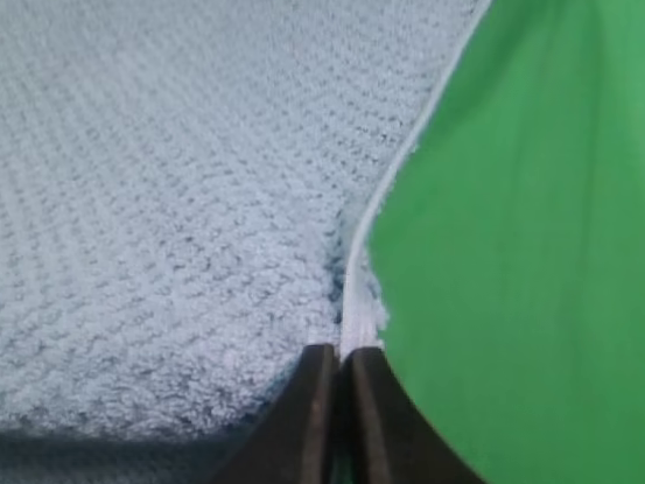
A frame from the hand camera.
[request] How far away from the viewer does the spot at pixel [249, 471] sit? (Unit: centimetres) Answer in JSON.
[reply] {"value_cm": 7.6}
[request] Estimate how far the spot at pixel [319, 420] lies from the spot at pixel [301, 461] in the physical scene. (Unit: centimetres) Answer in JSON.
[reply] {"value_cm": 1.1}
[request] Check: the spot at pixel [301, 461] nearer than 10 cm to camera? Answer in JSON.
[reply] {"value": true}
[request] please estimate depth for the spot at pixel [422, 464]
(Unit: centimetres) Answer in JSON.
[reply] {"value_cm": 7.8}
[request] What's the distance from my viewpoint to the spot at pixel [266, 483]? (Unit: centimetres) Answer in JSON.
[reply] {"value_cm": 7.3}
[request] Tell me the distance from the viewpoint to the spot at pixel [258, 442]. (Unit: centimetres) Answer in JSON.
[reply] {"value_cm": 8.4}
